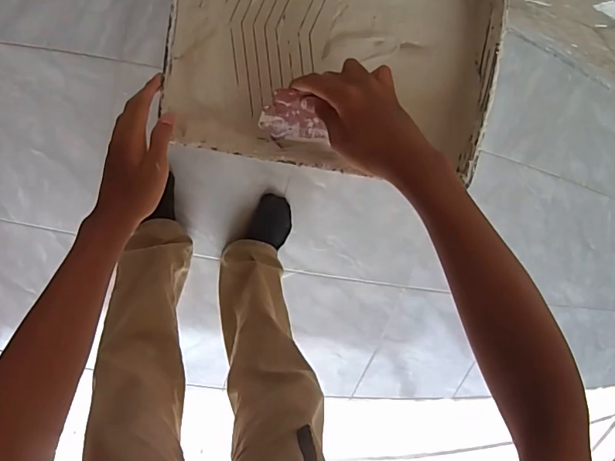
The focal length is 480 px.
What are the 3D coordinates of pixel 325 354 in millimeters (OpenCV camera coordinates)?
(57, 337, 1274)

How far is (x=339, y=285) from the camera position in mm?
1202

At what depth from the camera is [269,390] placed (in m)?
0.728

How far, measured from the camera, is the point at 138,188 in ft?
1.363

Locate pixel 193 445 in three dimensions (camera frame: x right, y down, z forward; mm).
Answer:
(-338, 701, 1394)

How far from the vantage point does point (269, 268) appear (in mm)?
1016

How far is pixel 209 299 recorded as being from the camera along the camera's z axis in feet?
3.671

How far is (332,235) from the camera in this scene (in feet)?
3.726

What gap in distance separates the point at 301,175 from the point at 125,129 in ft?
2.106

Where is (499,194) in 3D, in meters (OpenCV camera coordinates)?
(0.527, -0.089, 1.215)

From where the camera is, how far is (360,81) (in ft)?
1.333

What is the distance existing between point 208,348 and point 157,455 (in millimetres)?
630

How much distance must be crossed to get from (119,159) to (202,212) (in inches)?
23.73

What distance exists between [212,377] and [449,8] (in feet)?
3.567

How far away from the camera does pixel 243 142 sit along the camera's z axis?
1.654ft

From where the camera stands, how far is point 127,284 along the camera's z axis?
84.0 cm

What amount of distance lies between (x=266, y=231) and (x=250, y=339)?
313mm
